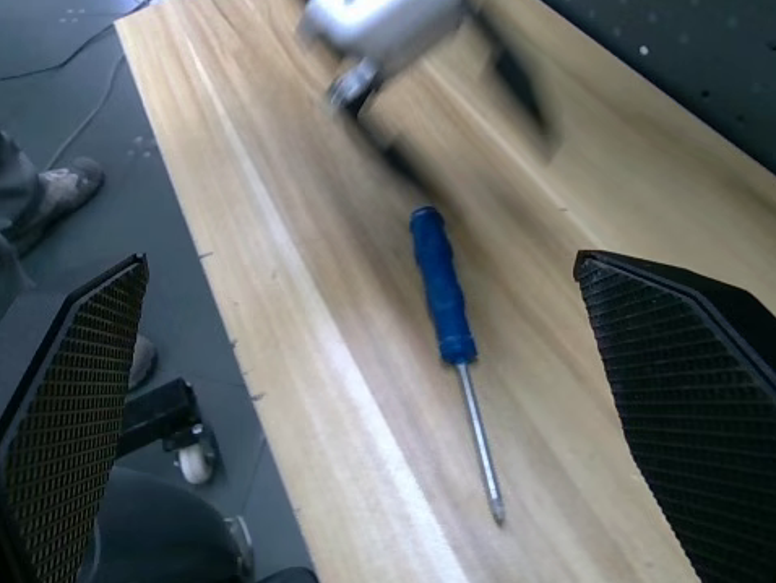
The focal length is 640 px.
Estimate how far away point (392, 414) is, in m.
0.28
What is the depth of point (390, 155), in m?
0.34
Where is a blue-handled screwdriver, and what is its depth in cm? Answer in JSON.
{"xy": [432, 252], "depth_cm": 31.7}
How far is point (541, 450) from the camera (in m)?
0.26
